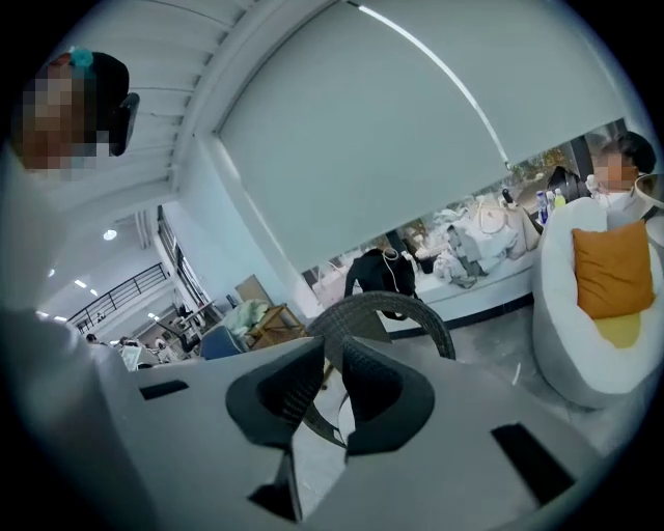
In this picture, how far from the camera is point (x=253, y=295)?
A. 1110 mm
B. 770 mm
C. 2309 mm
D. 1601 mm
D
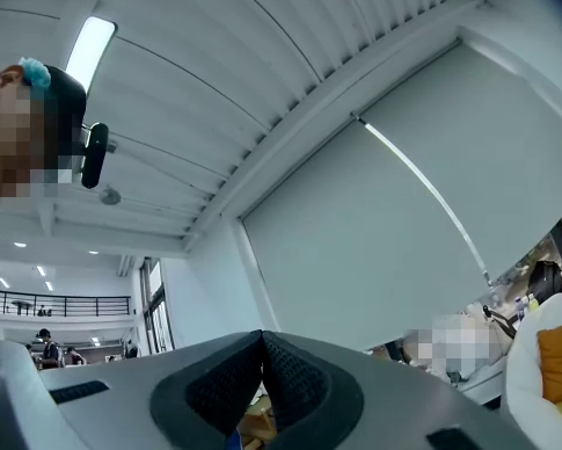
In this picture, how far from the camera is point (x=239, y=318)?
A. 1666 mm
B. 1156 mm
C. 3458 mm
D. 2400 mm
A
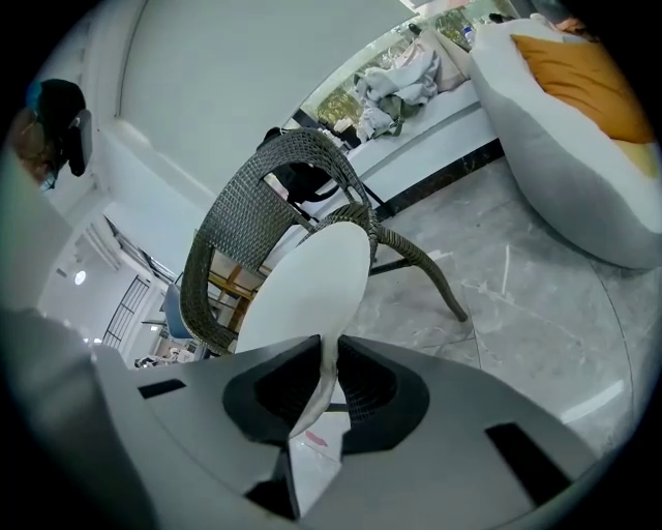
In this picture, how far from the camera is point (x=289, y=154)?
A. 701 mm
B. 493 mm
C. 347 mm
C
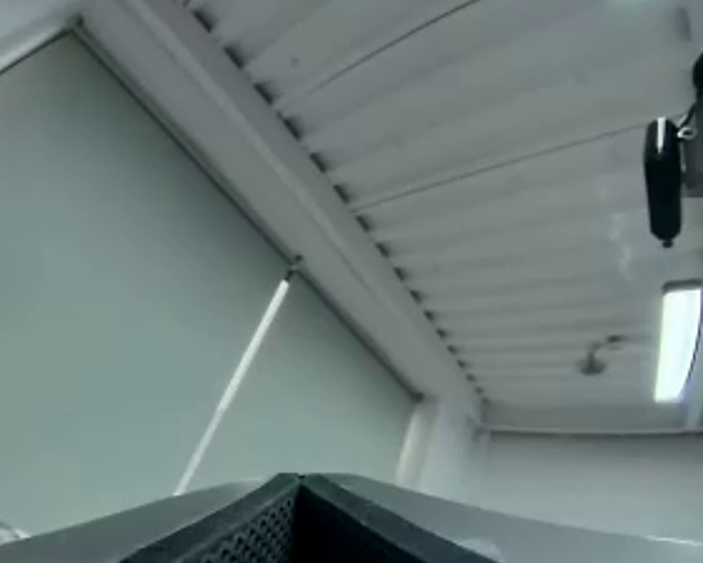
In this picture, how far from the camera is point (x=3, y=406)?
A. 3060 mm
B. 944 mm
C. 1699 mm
B
